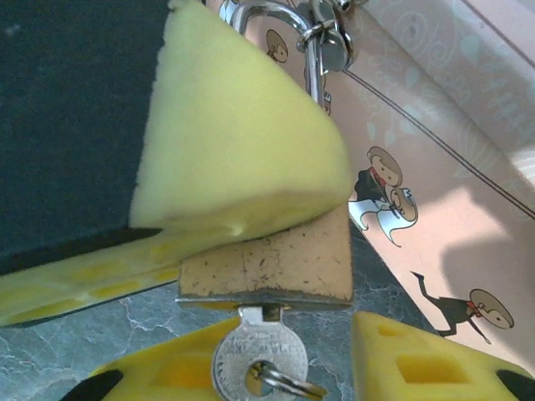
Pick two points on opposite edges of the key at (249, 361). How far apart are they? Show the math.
Real size ≈ 1.6 cm
Endpoints: (212, 361), (307, 361)
Size in pixels = 307 - 212 = 95 px
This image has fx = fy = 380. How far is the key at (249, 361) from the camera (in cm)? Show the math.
Distance = focal length × real size / size in pixels = 380 × 1.6 / 95 = 6.4 cm
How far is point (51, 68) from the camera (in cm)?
4.6
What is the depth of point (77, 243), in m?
0.041
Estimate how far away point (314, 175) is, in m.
0.061
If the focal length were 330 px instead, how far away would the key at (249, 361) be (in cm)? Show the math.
Distance = focal length × real size / size in pixels = 330 × 1.6 / 95 = 5.6 cm
